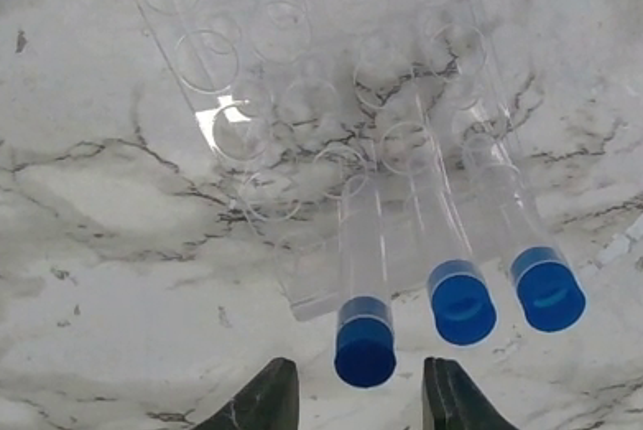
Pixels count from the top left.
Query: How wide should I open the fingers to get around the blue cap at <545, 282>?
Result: 1.2 cm
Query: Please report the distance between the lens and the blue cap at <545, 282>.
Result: 14.7 cm
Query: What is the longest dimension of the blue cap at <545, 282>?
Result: 1.8 cm
